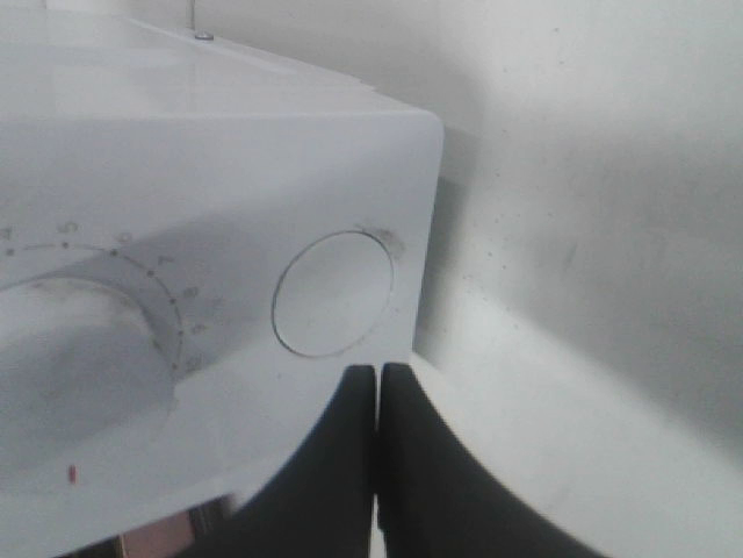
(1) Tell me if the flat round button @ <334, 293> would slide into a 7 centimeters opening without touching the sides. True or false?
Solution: True.
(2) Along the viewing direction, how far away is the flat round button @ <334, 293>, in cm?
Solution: About 14 centimeters.
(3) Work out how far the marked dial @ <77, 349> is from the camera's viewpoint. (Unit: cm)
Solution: About 10 centimeters.
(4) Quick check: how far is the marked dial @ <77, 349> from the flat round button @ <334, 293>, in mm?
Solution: About 62 millimeters.
